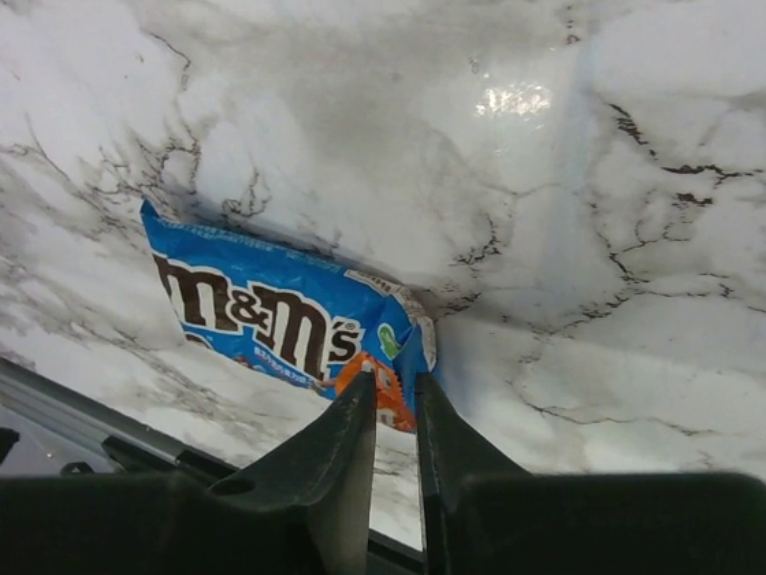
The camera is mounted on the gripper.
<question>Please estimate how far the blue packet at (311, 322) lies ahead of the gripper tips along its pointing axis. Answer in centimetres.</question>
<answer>The fingertips would draw even with the blue packet at (311, 322) after a forward move of 2.6 centimeters.</answer>
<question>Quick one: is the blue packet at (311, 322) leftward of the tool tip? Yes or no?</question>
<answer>yes</answer>
